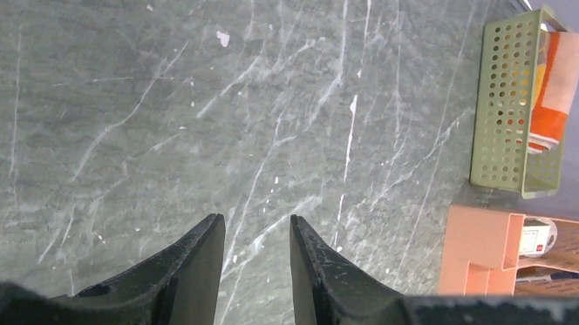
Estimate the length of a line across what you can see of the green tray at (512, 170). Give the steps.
True span: about 27.5 cm
Opposite edges: (513, 191), (530, 11)
Span in the image = sqrt((530 - 513)^2 + (191 - 11)^2) = 181 px
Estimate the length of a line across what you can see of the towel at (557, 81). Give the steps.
True span: about 19.8 cm
Opposite edges: (549, 149), (564, 32)
Span in the image = sqrt((564 - 549)^2 + (149 - 32)^2) = 118 px
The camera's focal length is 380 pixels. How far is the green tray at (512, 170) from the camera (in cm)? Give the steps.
Depth = focal length * true span / span in the image = 380 * 27.5 / 181 = 57.7 cm
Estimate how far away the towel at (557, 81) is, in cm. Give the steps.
Depth = focal length * true span / span in the image = 380 * 19.8 / 118 = 63.8 cm
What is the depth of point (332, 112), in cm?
40.3
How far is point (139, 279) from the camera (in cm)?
8.2
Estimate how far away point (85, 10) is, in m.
0.24
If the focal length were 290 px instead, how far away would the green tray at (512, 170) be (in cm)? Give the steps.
Depth = focal length * true span / span in the image = 290 * 27.5 / 181 = 44.1 cm
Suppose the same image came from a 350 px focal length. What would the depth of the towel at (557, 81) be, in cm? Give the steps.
Depth = focal length * true span / span in the image = 350 * 19.8 / 118 = 58.7 cm
